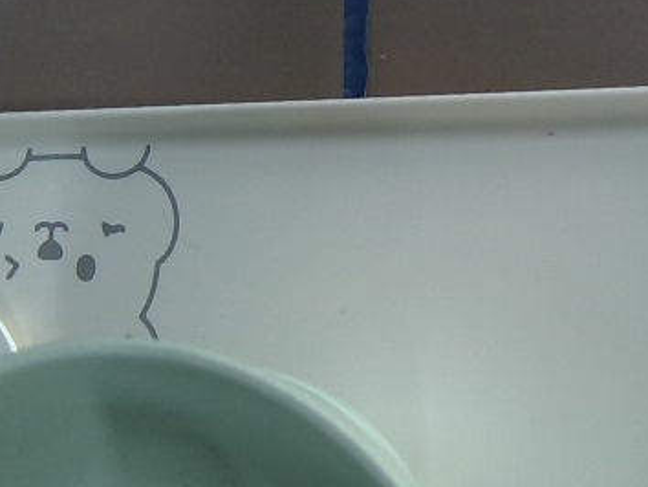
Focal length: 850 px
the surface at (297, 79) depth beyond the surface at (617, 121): 5 cm
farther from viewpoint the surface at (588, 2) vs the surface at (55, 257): The surface at (55, 257)
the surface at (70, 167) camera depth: 35 cm
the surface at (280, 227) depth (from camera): 32 cm
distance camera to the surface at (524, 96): 29 cm
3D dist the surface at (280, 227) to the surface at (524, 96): 10 cm
